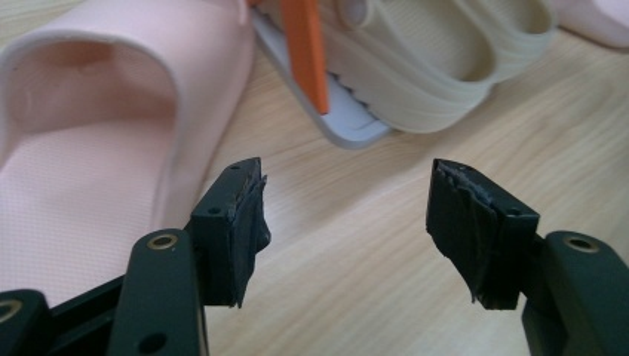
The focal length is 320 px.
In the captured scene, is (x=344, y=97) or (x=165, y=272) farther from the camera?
(x=344, y=97)

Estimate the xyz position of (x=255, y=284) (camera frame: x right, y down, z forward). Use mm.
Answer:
(-33, 60, 183)

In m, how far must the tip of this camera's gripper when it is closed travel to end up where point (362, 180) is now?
0.119

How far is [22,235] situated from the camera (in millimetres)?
165

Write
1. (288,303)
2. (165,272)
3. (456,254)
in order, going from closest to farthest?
(165,272) < (456,254) < (288,303)

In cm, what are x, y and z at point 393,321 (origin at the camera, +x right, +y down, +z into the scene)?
(4.8, 8.6, 19.4)

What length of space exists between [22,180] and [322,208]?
17.0cm

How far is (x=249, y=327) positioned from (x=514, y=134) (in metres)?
0.267

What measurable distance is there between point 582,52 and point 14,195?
0.526m

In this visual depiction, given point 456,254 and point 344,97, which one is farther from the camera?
point 344,97

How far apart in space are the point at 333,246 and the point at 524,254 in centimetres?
13.7

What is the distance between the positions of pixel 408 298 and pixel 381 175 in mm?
84

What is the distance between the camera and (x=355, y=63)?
0.219m

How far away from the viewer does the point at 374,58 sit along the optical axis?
208 millimetres

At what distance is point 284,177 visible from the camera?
0.701ft

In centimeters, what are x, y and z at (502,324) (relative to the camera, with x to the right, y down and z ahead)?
(12.3, 9.6, 21.0)

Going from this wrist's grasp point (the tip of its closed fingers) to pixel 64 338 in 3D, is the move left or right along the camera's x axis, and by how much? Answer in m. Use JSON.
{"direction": "left", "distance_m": 0.056}

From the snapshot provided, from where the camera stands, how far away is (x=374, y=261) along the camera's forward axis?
206 millimetres

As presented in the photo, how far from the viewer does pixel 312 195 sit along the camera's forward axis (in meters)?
0.214

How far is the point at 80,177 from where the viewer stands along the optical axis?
183 mm

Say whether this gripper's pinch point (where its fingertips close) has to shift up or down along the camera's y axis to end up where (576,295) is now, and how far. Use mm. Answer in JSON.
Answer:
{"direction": "down", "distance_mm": 18}

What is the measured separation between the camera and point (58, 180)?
0.589ft

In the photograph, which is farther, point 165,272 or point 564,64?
point 564,64

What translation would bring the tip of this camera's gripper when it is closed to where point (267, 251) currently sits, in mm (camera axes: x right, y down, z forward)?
(-38, 42, 81)

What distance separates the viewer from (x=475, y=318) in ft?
0.680

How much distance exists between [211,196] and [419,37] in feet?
0.684

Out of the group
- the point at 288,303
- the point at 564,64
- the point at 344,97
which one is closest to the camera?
the point at 288,303
